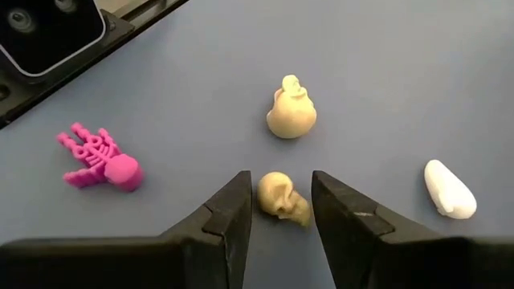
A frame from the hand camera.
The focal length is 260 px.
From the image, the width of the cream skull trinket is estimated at 2 centimetres.
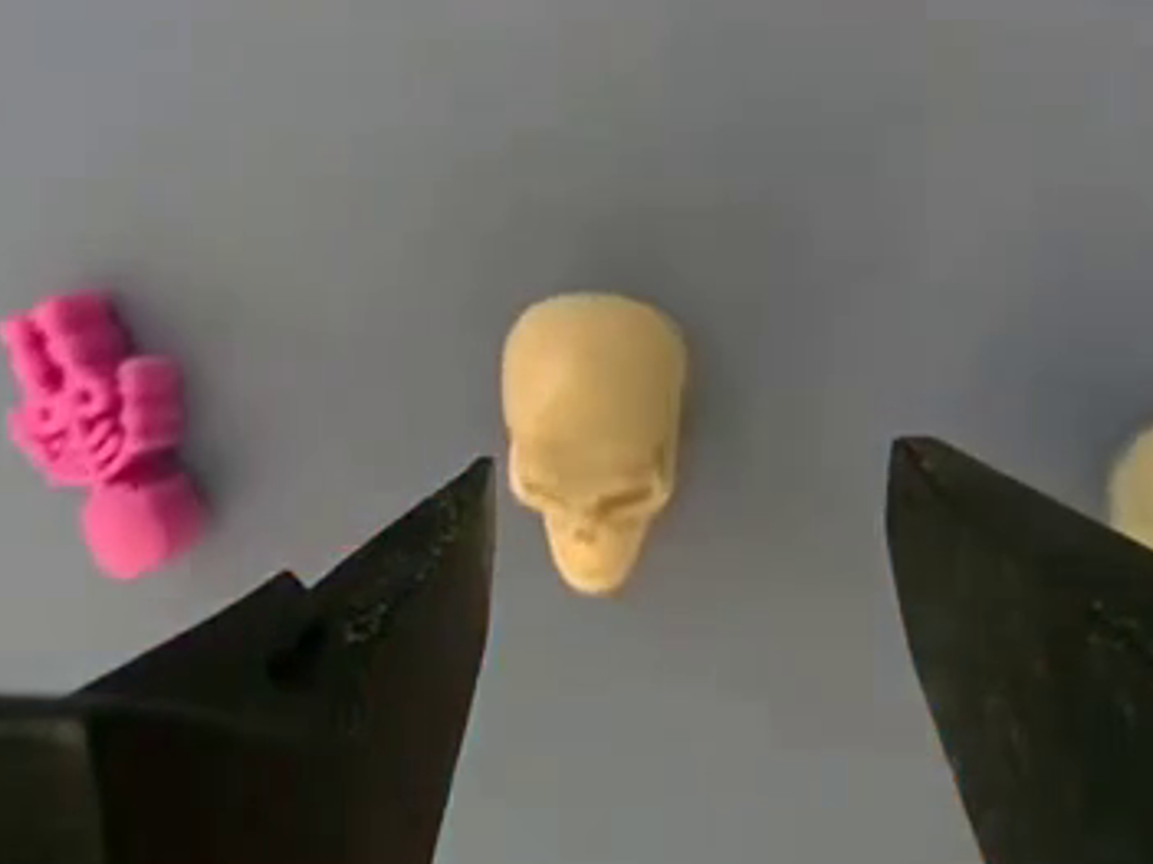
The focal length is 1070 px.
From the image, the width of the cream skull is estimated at 2 centimetres.
